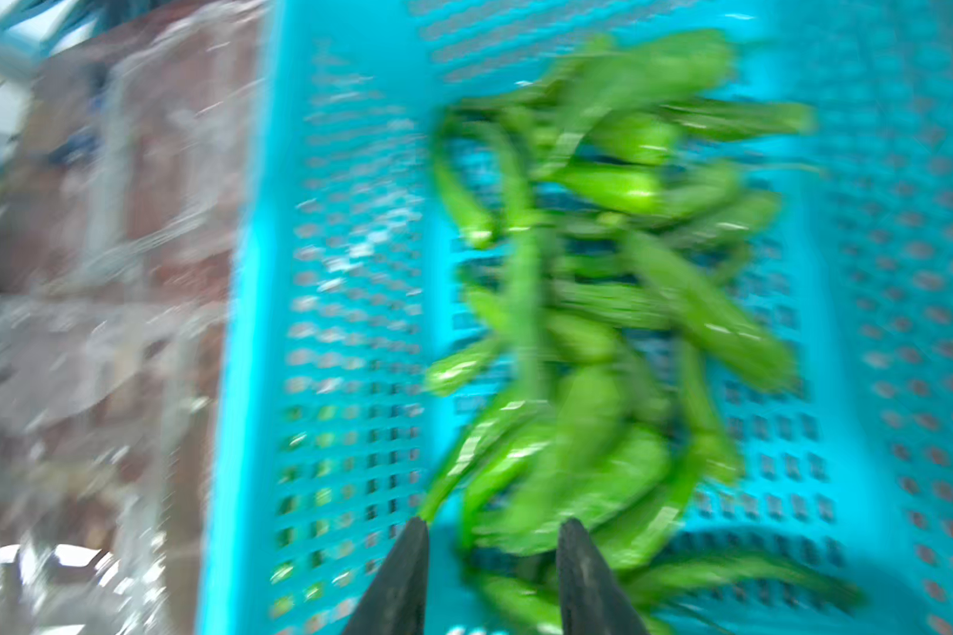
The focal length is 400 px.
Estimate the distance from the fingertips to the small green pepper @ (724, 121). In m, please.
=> 0.203
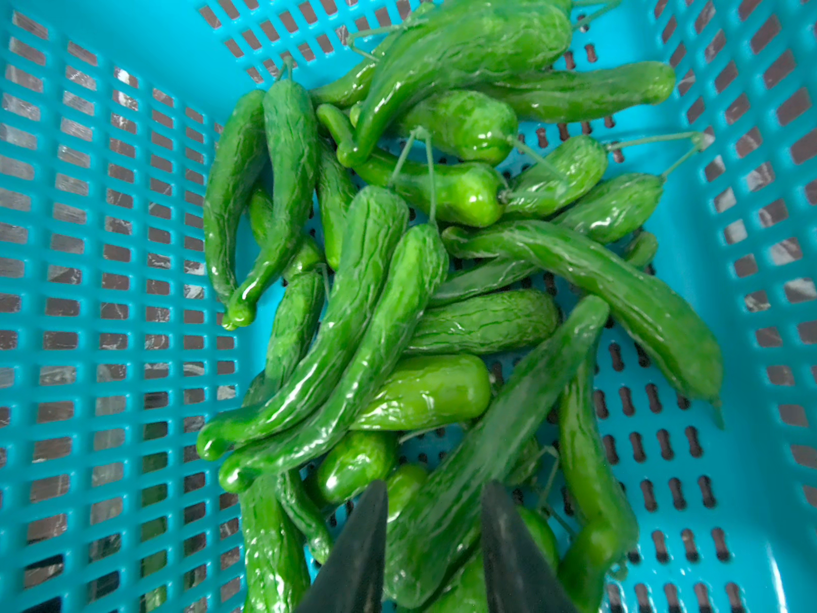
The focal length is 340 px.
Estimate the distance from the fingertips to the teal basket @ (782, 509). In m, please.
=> 0.112
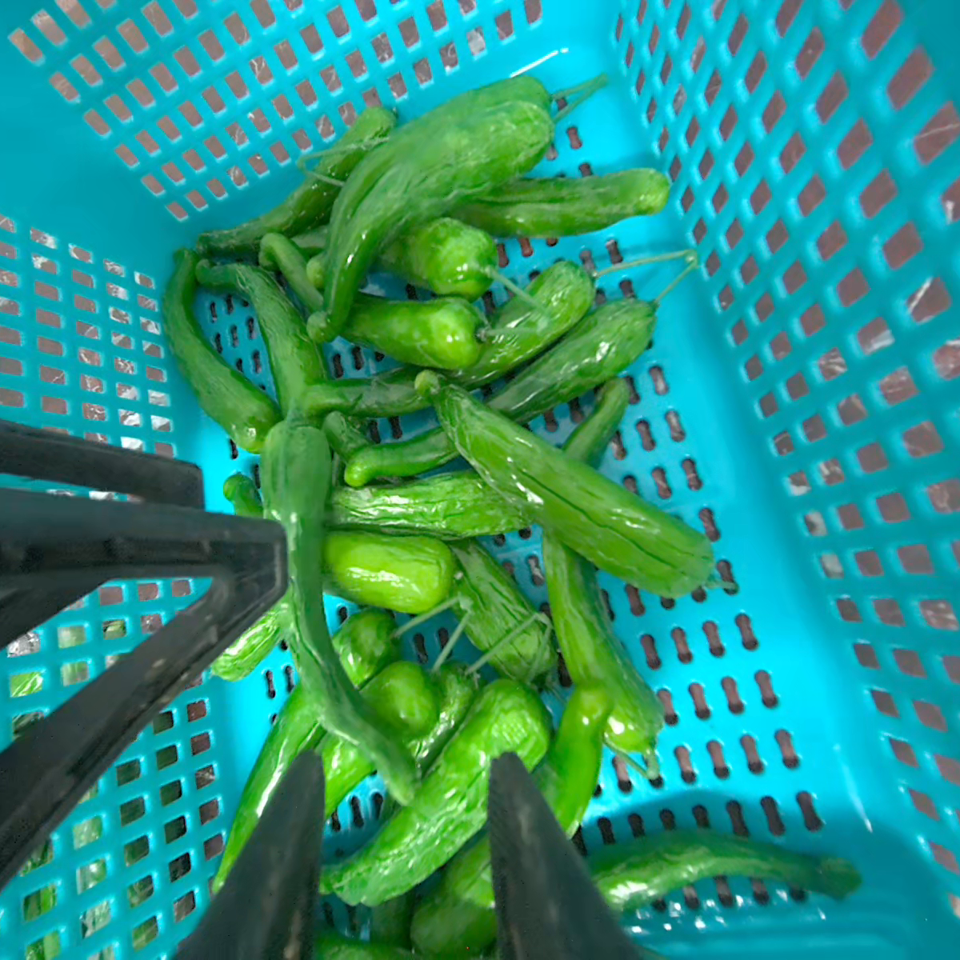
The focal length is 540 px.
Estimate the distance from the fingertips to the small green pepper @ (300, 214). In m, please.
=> 0.200
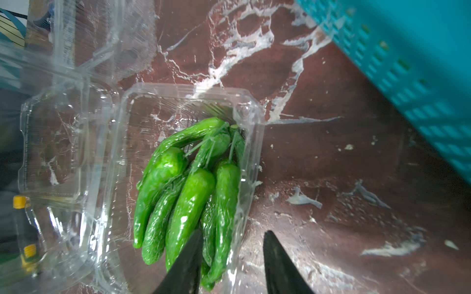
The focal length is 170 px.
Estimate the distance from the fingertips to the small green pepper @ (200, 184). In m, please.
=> 0.046
